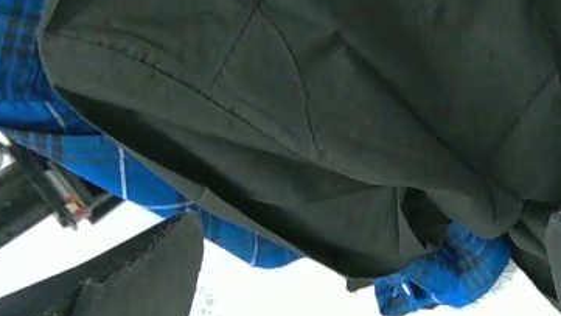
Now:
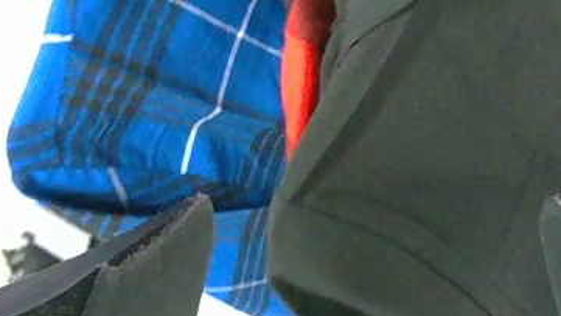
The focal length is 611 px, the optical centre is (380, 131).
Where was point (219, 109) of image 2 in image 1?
hidden
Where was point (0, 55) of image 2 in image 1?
hidden
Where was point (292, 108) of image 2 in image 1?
hidden
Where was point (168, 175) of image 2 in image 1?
hidden
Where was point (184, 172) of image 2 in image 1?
hidden
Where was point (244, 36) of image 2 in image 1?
out of view
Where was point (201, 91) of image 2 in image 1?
hidden
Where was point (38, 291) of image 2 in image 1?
on the gripper
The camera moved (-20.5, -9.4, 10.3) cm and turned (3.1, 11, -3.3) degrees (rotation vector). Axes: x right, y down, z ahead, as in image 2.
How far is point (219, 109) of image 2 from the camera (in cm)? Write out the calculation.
Match in image 1: hidden, so can't triangulate
Estimated depth ≈ 37.7 cm
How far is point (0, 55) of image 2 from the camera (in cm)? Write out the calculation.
Match in image 1: hidden, so can't triangulate
Estimated depth ≈ 57.6 cm
